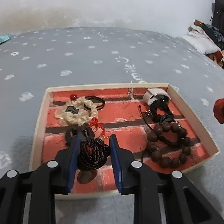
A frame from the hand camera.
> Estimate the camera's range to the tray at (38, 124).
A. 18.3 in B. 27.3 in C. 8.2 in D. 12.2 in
C
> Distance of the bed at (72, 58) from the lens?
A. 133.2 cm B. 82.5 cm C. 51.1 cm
C
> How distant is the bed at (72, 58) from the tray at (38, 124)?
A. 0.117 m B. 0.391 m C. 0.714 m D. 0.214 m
B
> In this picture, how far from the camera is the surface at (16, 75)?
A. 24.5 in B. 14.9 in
B
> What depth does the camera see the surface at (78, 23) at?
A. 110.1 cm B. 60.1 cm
A
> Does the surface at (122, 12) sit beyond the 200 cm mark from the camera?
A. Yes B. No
B
